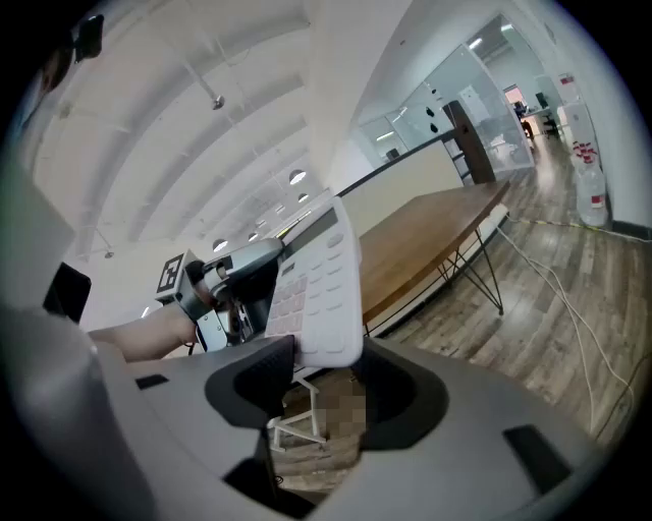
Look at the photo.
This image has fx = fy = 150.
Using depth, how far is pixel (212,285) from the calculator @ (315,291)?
Around 135 millimetres

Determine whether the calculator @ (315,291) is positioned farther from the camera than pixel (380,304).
No

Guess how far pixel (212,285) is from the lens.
Around 155 millimetres

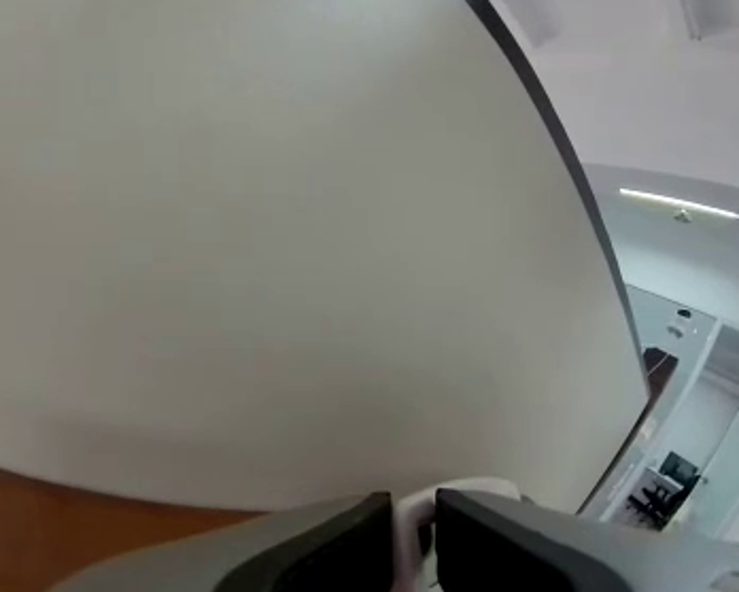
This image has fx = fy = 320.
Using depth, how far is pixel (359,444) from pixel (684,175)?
Around 1985 millimetres

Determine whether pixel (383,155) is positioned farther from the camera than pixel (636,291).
No

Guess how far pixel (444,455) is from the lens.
Around 198 millimetres

